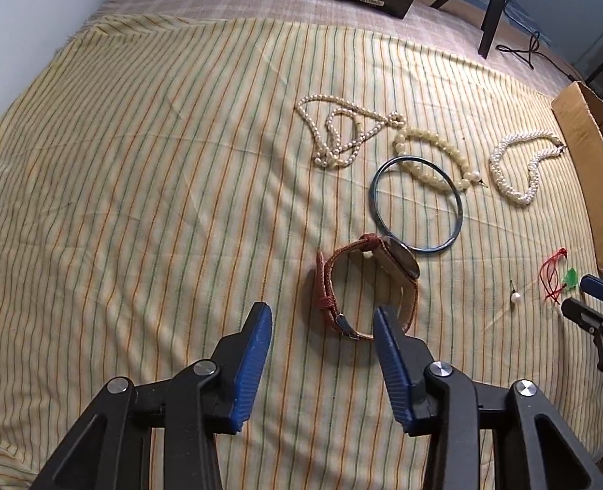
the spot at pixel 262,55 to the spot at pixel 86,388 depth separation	0.089 m.
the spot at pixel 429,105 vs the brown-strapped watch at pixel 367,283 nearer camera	The brown-strapped watch at pixel 367,283.
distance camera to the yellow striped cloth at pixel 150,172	0.172 m.
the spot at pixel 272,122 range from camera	0.195 m.
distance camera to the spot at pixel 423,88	0.233 m.
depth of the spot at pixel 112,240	0.157 m.
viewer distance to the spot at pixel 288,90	0.209 m.
